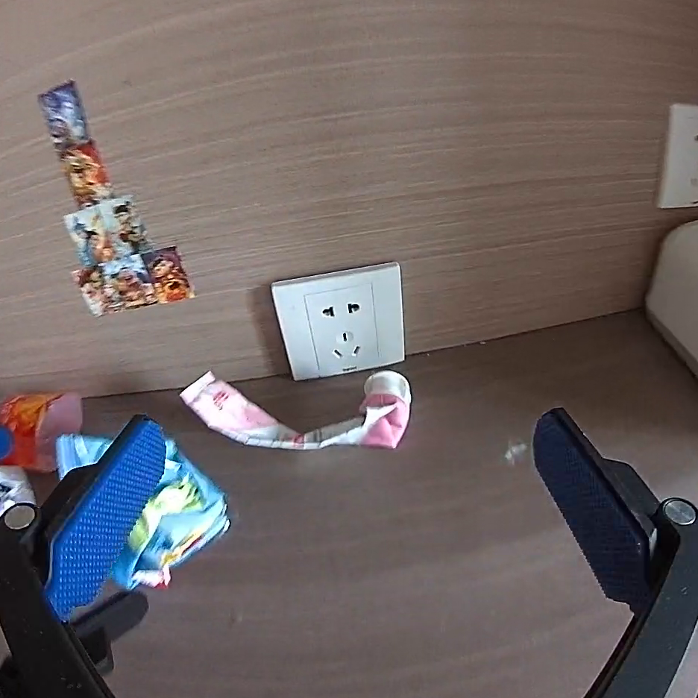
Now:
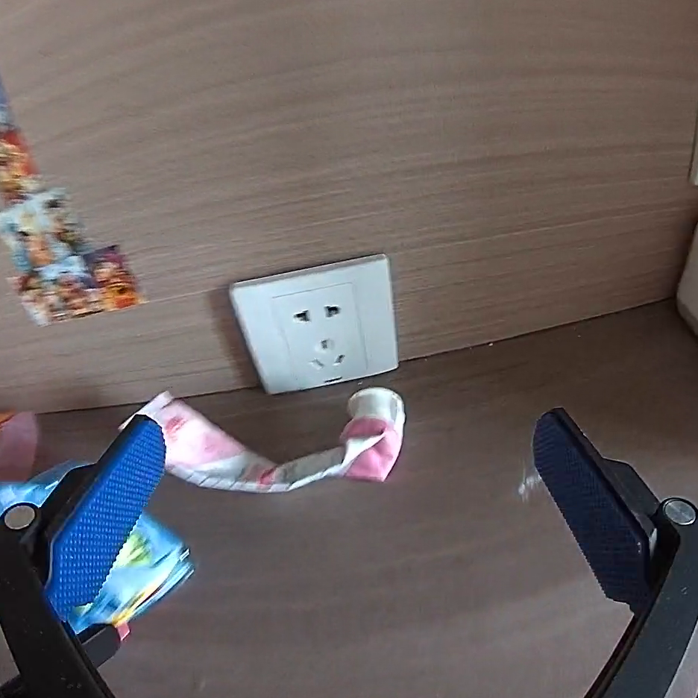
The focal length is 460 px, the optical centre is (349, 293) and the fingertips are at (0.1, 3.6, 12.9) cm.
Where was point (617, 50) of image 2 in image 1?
[591, 97]
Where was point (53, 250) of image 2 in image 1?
[116, 248]
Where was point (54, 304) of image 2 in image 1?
[111, 296]
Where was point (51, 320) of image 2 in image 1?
[107, 310]
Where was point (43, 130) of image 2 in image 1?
[118, 146]
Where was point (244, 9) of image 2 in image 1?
[295, 61]
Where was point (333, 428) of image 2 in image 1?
[351, 405]
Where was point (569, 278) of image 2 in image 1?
[551, 286]
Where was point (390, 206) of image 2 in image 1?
[403, 223]
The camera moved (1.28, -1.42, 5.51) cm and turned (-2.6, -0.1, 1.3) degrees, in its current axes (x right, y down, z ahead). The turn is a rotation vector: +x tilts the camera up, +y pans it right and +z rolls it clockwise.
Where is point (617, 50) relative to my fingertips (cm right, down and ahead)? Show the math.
In image 1: (591, 97)
Lens distortion: too large to triangulate
Depth ≈ 18.6 cm
Right of the camera ≈ 14.1 cm
Down from the camera ≈ -12.8 cm
Offset = (right, down, depth) - fingertips = (14.1, -12.8, 18.6) - (0.1, 3.6, 12.9) = (14.0, -16.4, 5.7) cm
Would the fingertips close on that exact spot? no
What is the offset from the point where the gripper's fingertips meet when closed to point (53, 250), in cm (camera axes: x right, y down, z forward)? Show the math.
In image 1: (116, 248)
Lens distortion: too large to triangulate
Depth ≈ 21.8 cm
Right of the camera ≈ -16.6 cm
Down from the camera ≈ -2.4 cm
Offset = (right, down, depth) - fingertips = (-16.6, -2.4, 21.8) - (0.1, 3.6, 12.9) = (-16.7, -6.0, 8.9) cm
Would the fingertips close on that exact spot? no
